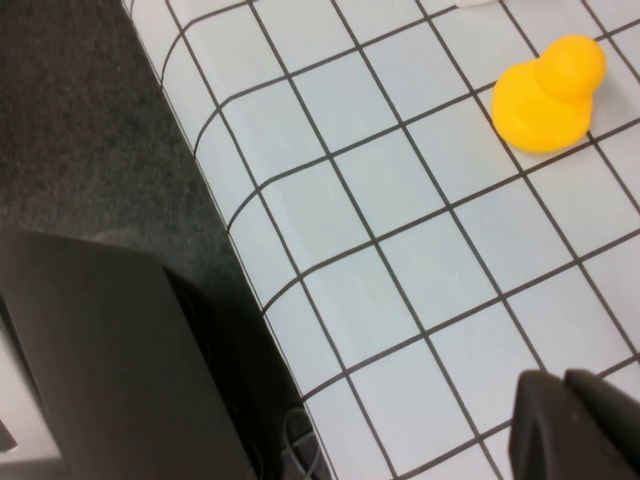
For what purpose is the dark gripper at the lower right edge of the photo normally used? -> Grasping and holding objects
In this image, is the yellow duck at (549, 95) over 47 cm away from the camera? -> No
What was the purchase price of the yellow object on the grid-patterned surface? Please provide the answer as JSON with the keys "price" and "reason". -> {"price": null, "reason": "The purchase price cannot be determined from the photo."}
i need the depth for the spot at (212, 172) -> About 35.5 cm
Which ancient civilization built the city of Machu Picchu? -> The Inca civilization
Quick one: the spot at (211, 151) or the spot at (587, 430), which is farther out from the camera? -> The spot at (211, 151)
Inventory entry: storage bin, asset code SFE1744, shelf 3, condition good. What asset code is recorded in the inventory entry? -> The recorded asset code is SFE1744.
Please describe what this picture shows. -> The picture shows a rounded yellow object on a pale surface printed with a dark grid, with a dark carpeted floor and a dark, box-like object to the left and part of a dark gripper at the lower right.
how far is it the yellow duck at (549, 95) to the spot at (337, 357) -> About 17.5 cm
